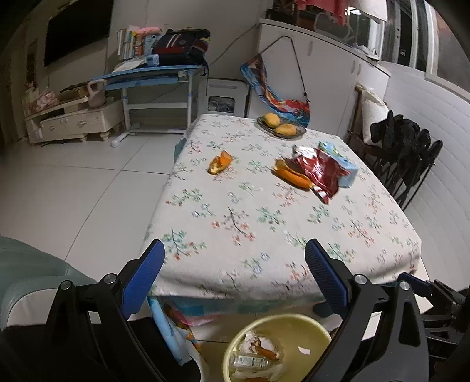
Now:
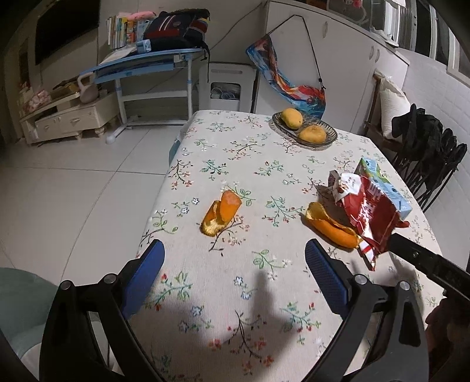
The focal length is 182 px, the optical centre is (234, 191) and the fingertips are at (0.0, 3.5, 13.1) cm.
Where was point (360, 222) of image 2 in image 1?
[313, 174]
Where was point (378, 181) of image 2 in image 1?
[332, 154]
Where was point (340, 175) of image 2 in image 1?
[298, 147]
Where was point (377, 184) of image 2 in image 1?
[330, 155]
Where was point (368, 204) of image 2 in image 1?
[320, 165]
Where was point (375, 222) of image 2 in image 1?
[326, 176]
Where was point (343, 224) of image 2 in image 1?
[298, 172]
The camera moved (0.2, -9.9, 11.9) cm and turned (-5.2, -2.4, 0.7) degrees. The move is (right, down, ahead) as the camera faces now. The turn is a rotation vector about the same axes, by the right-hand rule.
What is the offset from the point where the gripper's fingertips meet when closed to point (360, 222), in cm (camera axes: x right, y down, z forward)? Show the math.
In image 1: (313, 174)
Lens distortion: too large to triangulate
Estimated depth ≈ 18.5 cm
Right of the camera ≈ 15.9 cm
Down from the camera ≈ 4.0 cm
Offset = (right, down, depth) − fingertips = (15.9, 4.0, 18.5) − (0.0, 3.5, 13.1) = (15.9, 0.5, 5.4) cm
Between the fingers? no
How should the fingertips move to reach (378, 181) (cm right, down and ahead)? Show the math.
In image 1: (332, 154)
Lens distortion: too large to triangulate
Estimated depth ≈ 22.0 cm
Right of the camera ≈ 23.0 cm
Down from the camera ≈ -1.5 cm
Offset = (right, down, depth) − fingertips = (23.0, -1.5, 22.0) − (0.0, 3.5, 13.1) = (23.0, -5.0, 8.9) cm
Between the fingers? no
